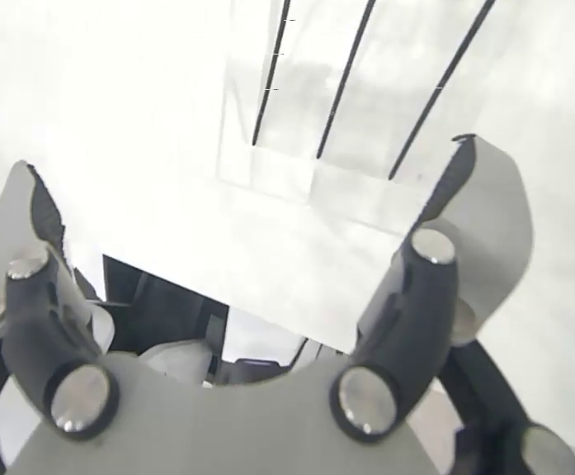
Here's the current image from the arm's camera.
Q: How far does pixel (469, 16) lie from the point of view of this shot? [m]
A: approx. 0.142 meters
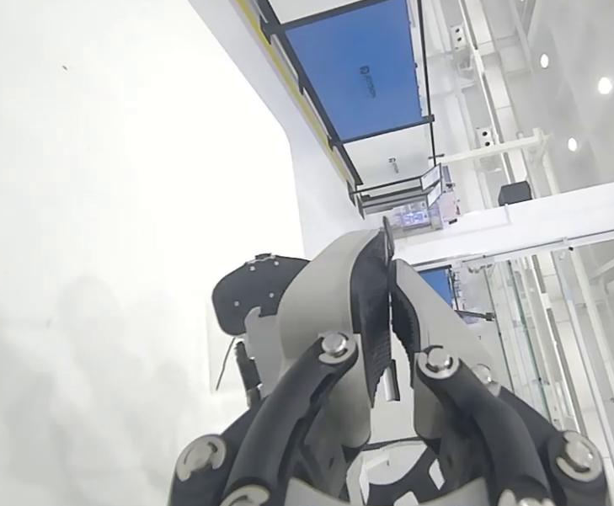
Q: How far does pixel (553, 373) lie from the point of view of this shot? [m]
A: approx. 4.341 meters
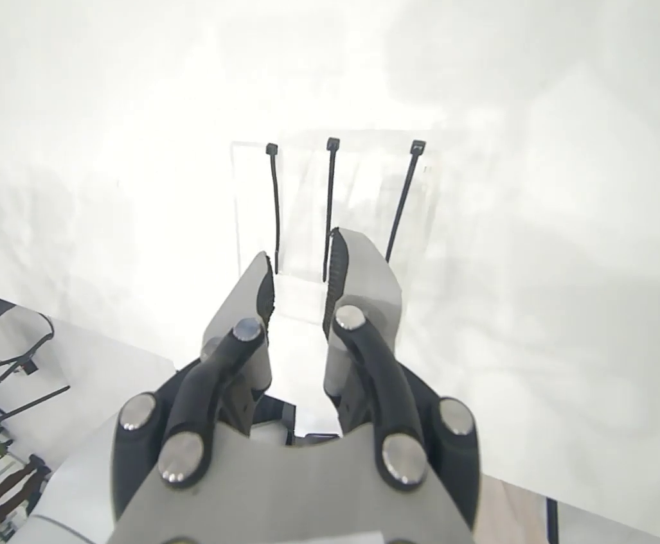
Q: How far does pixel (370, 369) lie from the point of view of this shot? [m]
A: approx. 0.077 meters
